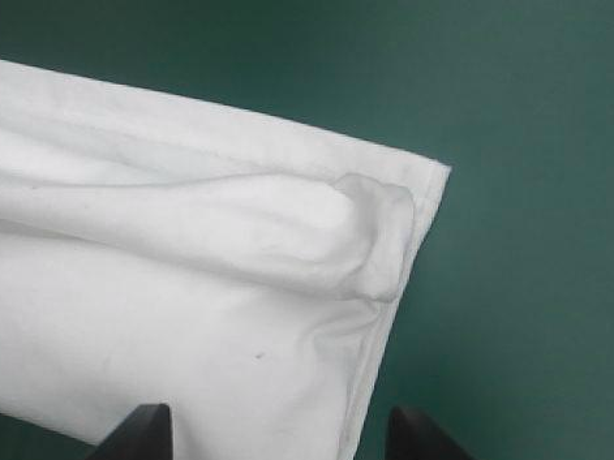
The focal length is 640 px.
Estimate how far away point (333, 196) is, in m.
0.236
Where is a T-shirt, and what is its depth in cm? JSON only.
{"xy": [117, 300], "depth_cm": 25.1}
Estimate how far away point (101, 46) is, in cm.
28.7
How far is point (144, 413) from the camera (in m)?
0.113
